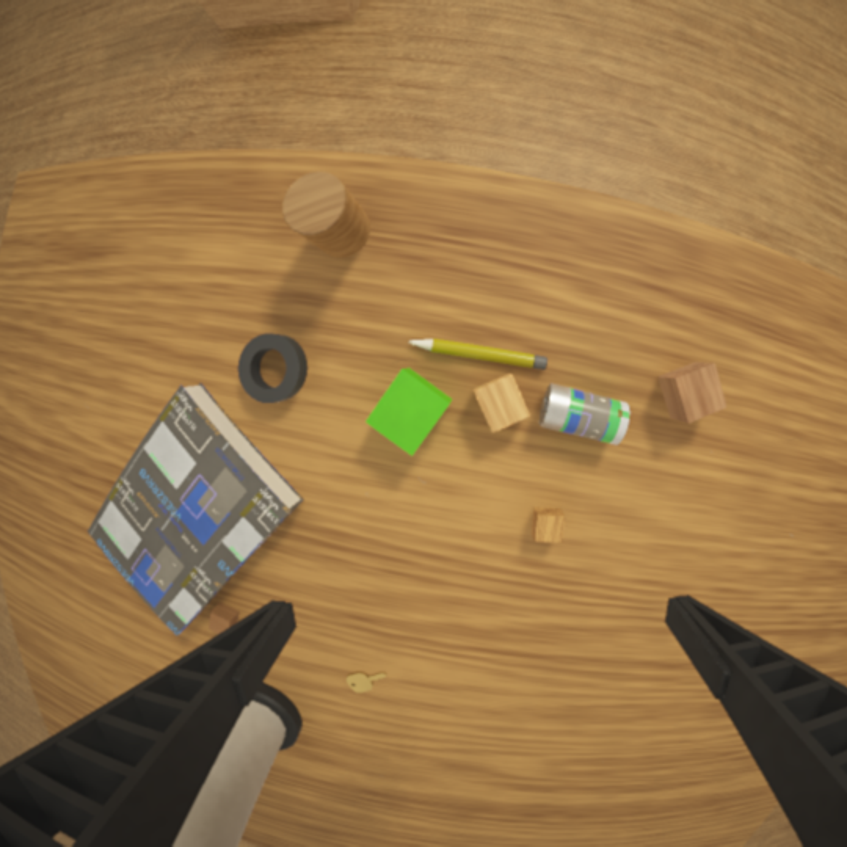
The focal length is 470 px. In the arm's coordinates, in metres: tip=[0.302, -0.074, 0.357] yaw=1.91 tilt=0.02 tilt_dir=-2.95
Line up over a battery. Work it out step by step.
Battery: at (584, 414)
Going straight down, the gripper lands at: (477, 440)
Error right in the picture ~ 0.076 m
Error up in the picture ~ 0.023 m
Picture right, in the arm's axes = (cos(yaw), sin(yaw)) = (cos(1.91), sin(1.91)) = (-0.333, 0.943)
Picture up, in the arm's axes = (-sin(yaw), cos(yaw)) = (-0.943, -0.333)
Move = error right * picture right + error up * picture up = 0.076 * (-0.333, 0.943) + 0.023 * (-0.943, -0.333) = (-0.047, 0.064) m
New position = tip + move = (0.302, -0.074) + (-0.047, 0.064) = (0.255, -0.010) m
Distance to move = sqrt((-0.047)**2 + 0.064**2) = 0.079 m
Already lined up (within 0.02 m)? 0.079 >= 0.02, so no
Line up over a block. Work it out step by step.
Block: at (501, 402)
Going straight down, the gripper lands at: (477, 440)
Error right in the picture ~ 0.017 m
Error up in the picture ~ 0.032 m
Picture right, in the arm's axes = (cos(yaw), sin(yaw)) = (cos(1.91), sin(1.91)) = (-0.333, 0.943)
Picture up, in the arm's axes = (-sin(yaw), cos(yaw)) = (-0.943, -0.333)
Move = error right * picture right + error up * picture up = 0.017 * (-0.333, 0.943) + 0.032 * (-0.943, -0.333) = (-0.036, 0.005) m
New position = tip + move = (0.302, -0.074) + (-0.036, 0.005) = (0.266, -0.069) m
Distance to move = sqrt((-0.036)**2 + 0.005**2) = 0.036 m
Already lined up (within 0.02 m)? 0.036 >= 0.02, so no
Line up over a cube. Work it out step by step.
Cube: at (548, 524)
Going straight down, the gripper lands at: (477, 440)
Error right in the picture ~ 0.053 m
Error up in the picture ~ -0.062 m
Picture right, in the arm's axes = (cos(yaw), sin(yaw)) = (cos(1.91), sin(1.91)) = (-0.333, 0.943)
Picture up, in the arm's axes = (-sin(yaw), cos(yaw)) = (-0.943, -0.333)
Move = error right * picture right + error up * picture up = 0.053 * (-0.333, 0.943) + (-0.062) * (-0.943, -0.333) = (0.041, 0.071) m
New position = tip + move = (0.302, -0.074) + (0.041, 0.071) = (0.343, -0.003) m
Distance to move = sqrt(0.041**2 + 0.071**2) = 0.082 m
Already lined up (within 0.02 m)? 0.082 >= 0.02, so no
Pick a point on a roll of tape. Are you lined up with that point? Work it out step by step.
Roll of tape: at (254, 375)
Going straight down, the gripper lands at: (477, 440)
Error right in the picture ~ -0.177 m
Error up in the picture ~ 0.055 m
Picture right, in the arm's axes = (cos(yaw), sin(yaw)) = (cos(1.91), sin(1.91)) = (-0.333, 0.943)
Picture up, in the arm's axes = (-sin(yaw), cos(yaw)) = (-0.943, -0.333)
Move = error right * picture right + error up * picture up = -0.177 * (-0.333, 0.943) + 0.055 * (-0.943, -0.333) = (0.007, -0.185) m
New position = tip + move = (0.302, -0.074) + (0.007, -0.185) = (0.309, -0.259) m
Distance to move = sqrt(0.007**2 + (-0.185)**2) = 0.185 m
Lined up (within 0.02 m)? 0.185 >= 0.02, so no
